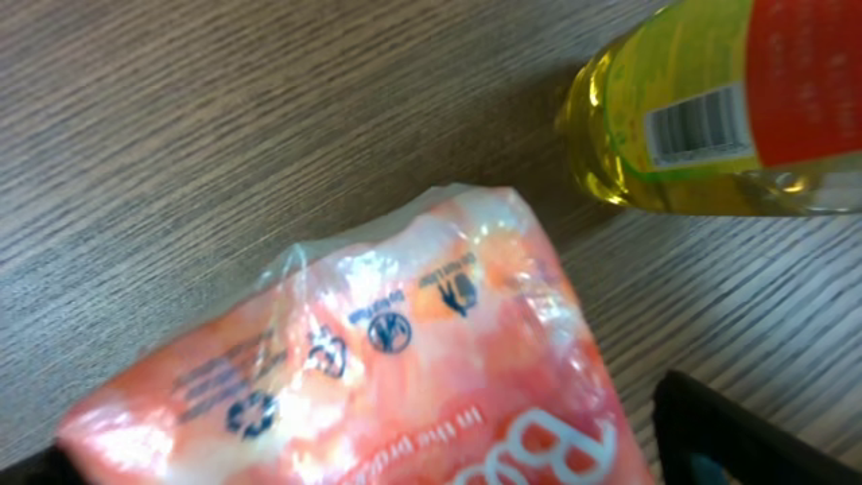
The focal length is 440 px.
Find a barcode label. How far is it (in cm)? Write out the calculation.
Pixel: (698, 130)
Edges: (692, 98), (704, 163)
Apparent span = √((704 − 692)² + (163 − 98)²) = 66 px
Actual span ≈ 1.6 cm
Distance = focal length × actual span / apparent span = 440 × 1.6 / 66 = 10.7 cm
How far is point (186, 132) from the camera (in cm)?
14.3
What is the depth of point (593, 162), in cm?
15.0
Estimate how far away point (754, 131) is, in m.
0.092
